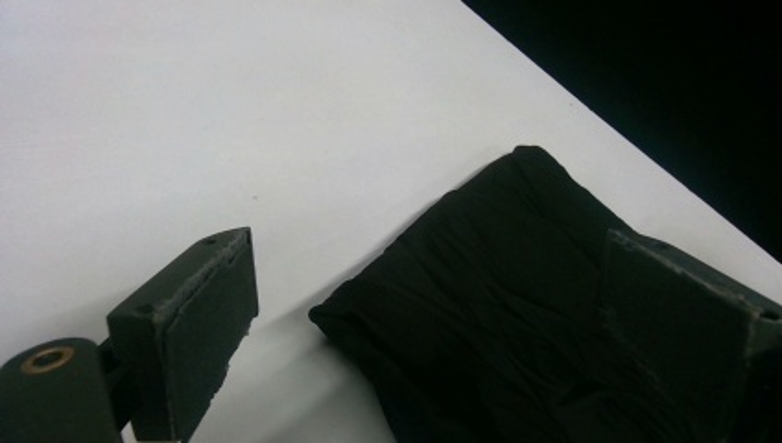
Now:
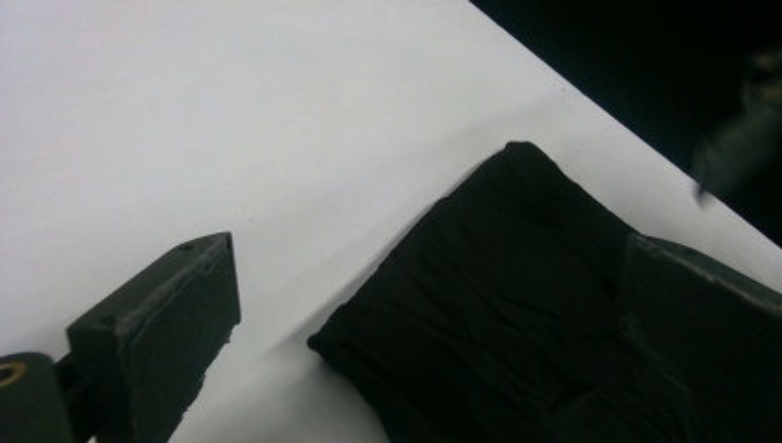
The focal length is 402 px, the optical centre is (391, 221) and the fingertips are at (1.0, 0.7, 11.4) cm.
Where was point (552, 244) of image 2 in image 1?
[561, 244]
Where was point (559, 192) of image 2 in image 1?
[566, 194]
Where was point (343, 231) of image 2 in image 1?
[351, 214]
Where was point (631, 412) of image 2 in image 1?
[642, 416]
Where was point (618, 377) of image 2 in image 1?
[629, 379]
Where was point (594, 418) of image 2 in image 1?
[604, 418]
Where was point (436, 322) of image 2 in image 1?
[443, 307]
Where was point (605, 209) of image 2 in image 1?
[610, 211]
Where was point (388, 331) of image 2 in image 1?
[394, 310]
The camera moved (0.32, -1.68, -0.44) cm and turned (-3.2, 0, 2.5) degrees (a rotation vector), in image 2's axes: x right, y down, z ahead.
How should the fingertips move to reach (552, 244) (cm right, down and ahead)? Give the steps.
Same point in image 1: (561, 244)
Lens distortion: small
Without the rotation = (561, 244) rotated by (3.2, 0, -2.5) degrees = (561, 214)
Disparity in y = 214 - 244 = -30 px
Pixels from centre = 214 - 221 = -7 px
Depth = (focal length · move down - pixels from centre · move ahead) / disparity = (402 · (-1.68) - (-7) · (-0.44)) / (-30) = (-675.36 - 3.08) / (-30) = -678.44 / (-30) = 22.6 cm
Right of the camera = (x - centre x) · depth / focal length = (552 - 391) · 22.6 / 402 = 9.1 cm
Down from the camera = (y - centre y) · depth / focal length = (244 - 221) · 22.6 / 402 = 1.3 cm
From the fingertips = (right, down, depth) - fingertips = (9.1, 1.3, 22.6) - (1.0, 0.7, 11.4) = (8.1, 0.6, 11.2) cm
Between the fingers? no
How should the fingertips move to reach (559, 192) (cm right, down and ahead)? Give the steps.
Same point in image 1: (566, 194)
Lens distortion: small
Without the rotation = (566, 194) rotated by (3.2, 0, -2.5) degrees = (565, 164)
Disparity in y = 164 - 192 = -28 px
Pixels from centre = 164 - 221 = -57 px
Depth = (focal length · move down - pixels from centre · move ahead) / disparity = (402 · (-1.68) - (-57) · (-0.44)) / (-28) = (-675.36 - 25.08) / (-28) = -700.44 / (-28) = 25.0 cm
Right of the camera = (x - centre x) · depth / focal length = (559 - 391) · 25.0 / 402 = 10.4 cm
Down from the camera = (y - centre y) · depth / focal length = (192 - 221) · 25.0 / 402 = -1.8 cm
From the fingertips = (right, down, depth) - fingertips = (10.4, -1.8, 25.0) - (1.0, 0.7, 11.4) = (9.4, -2.5, 13.6) cm
Between the fingers? no
